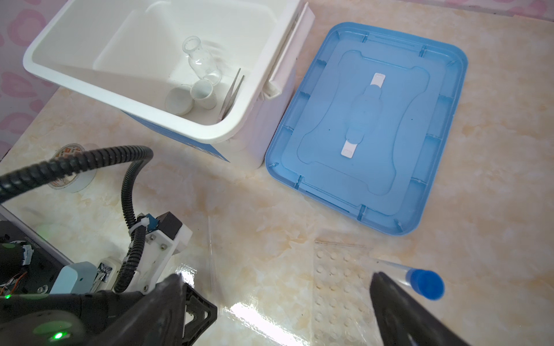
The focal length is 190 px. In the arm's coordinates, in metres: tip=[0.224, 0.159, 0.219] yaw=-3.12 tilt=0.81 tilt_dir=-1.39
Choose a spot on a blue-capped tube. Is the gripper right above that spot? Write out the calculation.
Blue-capped tube: pixel (425, 282)
Going straight down, the gripper lands at: (296, 256)
Error right in the image ≈ 0.094 m
Error up in the image ≈ -0.007 m
Image right, in the arm's axes = (cos(yaw), sin(yaw)) = (cos(-3.12), sin(-3.12)) = (-1.000, -0.022)
Image up, in the arm's axes = (-sin(yaw), cos(yaw)) = (0.022, -1.000)
Move = error right × image right + error up × image up = 0.094 × (-1.000, -0.022) + (-0.007) × (0.022, -1.000) = (-0.094, 0.005) m
New position = tip + move = (0.224, 0.159) + (-0.094, 0.005) = (0.130, 0.164) m
Length of the move = √((-0.094)² + 0.005²) = 0.094 m
Lined up (within 0.02 m)? 0.094 ≥ 0.02, so no
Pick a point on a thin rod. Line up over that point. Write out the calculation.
Thin rod: pixel (211, 254)
Going straight down, the gripper lands at: (296, 256)
Error right in the image ≈ -0.137 m
Error up in the image ≈ 0.002 m
Image right, in the arm's axes = (cos(yaw), sin(yaw)) = (cos(-3.12), sin(-3.12)) = (-1.000, -0.022)
Image up, in the arm's axes = (-sin(yaw), cos(yaw)) = (0.022, -1.000)
Move = error right × image right + error up × image up = -0.137 × (-1.000, -0.022) + 0.002 × (0.022, -1.000) = (0.137, 0.001) m
New position = tip + move = (0.224, 0.159) + (0.137, 0.001) = (0.361, 0.160) m
Length of the move = √(0.137² + 0.001²) = 0.137 m
Lined up before the move (within 0.02 m)? 0.137 ≥ 0.02, so no
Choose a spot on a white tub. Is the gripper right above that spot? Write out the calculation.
White tub: pixel (210, 132)
Going straight down, the gripper lands at: (296, 256)
Error right in the image ≈ -0.063 m
Error up in the image ≈ 0.106 m
Image right, in the arm's axes = (cos(yaw), sin(yaw)) = (cos(-3.12), sin(-3.12)) = (-1.000, -0.022)
Image up, in the arm's axes = (-sin(yaw), cos(yaw)) = (0.022, -1.000)
Move = error right × image right + error up × image up = -0.063 × (-1.000, -0.022) + 0.106 × (0.022, -1.000) = (0.065, -0.105) m
New position = tip + move = (0.224, 0.159) + (0.065, -0.105) = (0.289, 0.054) m
Length of the move = √(0.065² + (-0.105)²) = 0.123 m
Lined up (within 0.02 m)? 0.123 ≥ 0.02, so no
